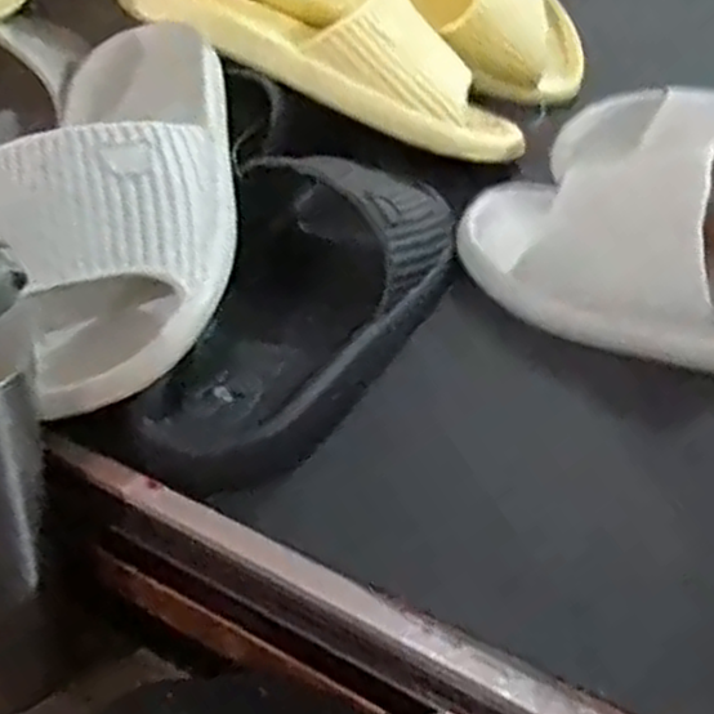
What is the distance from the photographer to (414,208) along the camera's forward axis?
21.19 inches

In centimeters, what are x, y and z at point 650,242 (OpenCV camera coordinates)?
(16.2, -6.3, 51.6)

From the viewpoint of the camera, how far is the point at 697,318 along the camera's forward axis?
483mm

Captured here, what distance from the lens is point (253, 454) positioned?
0.428 metres

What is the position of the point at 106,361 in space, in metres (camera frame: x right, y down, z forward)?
(-0.112, 0.003, 0.457)

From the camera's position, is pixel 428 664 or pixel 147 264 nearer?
pixel 428 664

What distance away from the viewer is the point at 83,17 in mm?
694

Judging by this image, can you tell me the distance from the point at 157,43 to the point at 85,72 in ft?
0.144

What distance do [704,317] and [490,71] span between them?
30.9 cm

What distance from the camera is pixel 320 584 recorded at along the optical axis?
1.275ft

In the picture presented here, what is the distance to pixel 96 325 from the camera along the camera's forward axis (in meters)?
0.460

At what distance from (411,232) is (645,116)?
0.190m

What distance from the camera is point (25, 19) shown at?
64.0 cm

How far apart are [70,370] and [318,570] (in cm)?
14.7

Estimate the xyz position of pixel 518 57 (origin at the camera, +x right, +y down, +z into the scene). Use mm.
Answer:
(121, -223, 717)

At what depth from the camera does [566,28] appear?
0.761 metres

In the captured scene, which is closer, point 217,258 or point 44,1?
point 217,258

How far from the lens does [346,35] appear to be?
0.614m

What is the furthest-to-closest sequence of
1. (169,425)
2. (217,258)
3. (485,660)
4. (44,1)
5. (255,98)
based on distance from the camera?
(44,1), (255,98), (217,258), (169,425), (485,660)

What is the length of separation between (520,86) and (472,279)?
0.822 feet

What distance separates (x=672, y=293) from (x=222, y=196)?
23.6cm

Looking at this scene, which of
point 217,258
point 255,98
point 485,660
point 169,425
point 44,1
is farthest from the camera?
point 44,1

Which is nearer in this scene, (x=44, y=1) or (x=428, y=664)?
(x=428, y=664)
